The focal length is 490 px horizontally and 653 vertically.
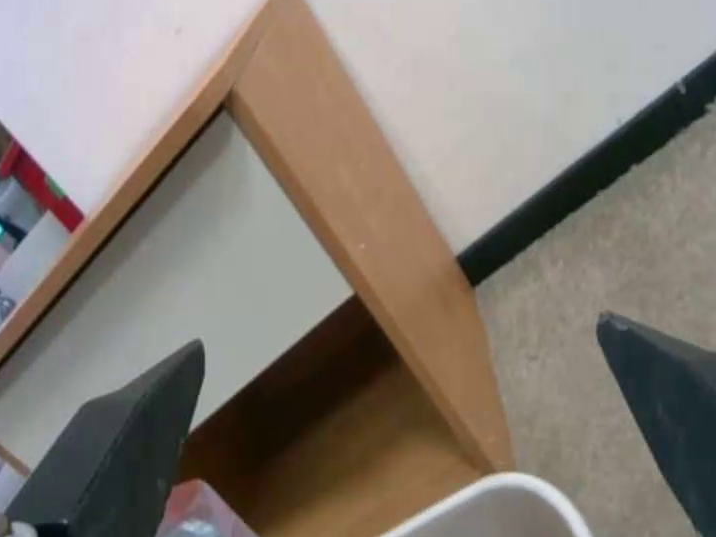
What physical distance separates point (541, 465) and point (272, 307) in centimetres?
33.6

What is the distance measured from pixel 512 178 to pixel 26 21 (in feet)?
2.214

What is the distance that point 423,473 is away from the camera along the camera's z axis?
1.841 feet

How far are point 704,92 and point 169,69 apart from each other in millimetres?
720

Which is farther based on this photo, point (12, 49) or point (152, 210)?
point (12, 49)

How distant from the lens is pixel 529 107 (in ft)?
2.211

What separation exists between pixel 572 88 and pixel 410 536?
0.565m

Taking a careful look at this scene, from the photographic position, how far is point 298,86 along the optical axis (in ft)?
1.520

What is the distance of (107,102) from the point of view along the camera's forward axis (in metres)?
0.678

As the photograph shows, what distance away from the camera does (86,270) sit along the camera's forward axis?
38.6 centimetres

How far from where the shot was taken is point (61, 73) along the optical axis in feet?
2.175

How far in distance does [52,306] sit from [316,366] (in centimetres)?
48.8

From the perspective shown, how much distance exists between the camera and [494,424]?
0.560 metres

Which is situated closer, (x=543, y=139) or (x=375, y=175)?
(x=375, y=175)

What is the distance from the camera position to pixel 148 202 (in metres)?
0.364

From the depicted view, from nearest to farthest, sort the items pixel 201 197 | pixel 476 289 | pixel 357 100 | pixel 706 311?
1. pixel 201 197
2. pixel 706 311
3. pixel 357 100
4. pixel 476 289

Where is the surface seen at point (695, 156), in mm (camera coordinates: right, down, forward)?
(444, -111, 631)

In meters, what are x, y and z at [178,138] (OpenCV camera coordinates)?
(-0.120, -0.065, 0.330)

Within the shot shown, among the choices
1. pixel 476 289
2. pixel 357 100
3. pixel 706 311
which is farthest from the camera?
pixel 476 289

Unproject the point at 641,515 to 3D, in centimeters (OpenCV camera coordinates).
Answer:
(26.6, 17.3, 44.2)

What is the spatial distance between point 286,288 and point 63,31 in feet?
1.532

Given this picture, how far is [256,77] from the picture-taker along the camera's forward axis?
1.265 feet

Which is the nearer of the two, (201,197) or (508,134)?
(201,197)
